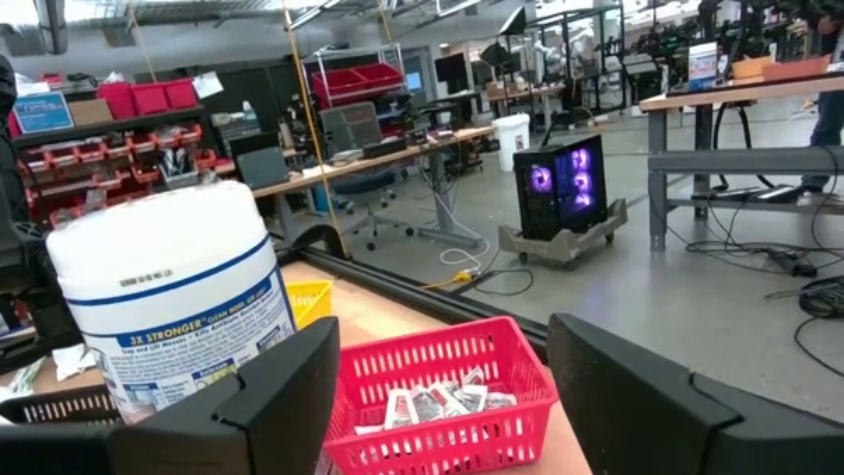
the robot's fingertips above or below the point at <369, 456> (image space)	above
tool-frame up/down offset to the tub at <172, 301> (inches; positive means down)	1.1
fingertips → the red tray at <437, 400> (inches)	10.9
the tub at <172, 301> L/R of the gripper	left
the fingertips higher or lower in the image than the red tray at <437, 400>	higher
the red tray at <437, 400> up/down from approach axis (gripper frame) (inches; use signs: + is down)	7.2
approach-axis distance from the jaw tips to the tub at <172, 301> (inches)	2.8
